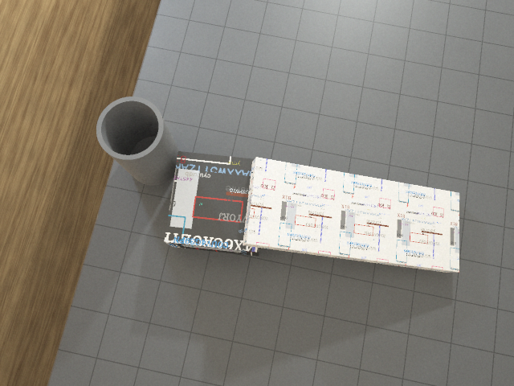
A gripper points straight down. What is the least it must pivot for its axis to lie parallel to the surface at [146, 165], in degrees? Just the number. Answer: 0
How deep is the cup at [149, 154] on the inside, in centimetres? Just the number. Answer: 7.8
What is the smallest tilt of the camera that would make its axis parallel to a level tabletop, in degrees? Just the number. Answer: 77
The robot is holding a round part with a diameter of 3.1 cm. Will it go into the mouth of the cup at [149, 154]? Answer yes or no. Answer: yes
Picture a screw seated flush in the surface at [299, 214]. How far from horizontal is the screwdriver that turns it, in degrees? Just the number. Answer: 77
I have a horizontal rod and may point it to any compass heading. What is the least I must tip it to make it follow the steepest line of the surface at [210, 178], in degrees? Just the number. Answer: 0
